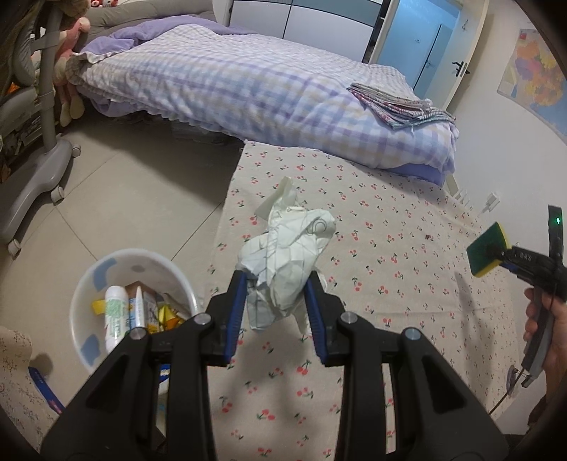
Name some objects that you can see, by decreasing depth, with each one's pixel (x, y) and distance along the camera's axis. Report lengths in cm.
folded striped cloth: [398, 113]; 36.5 cm
white green bottle: [116, 316]; 20.8 cm

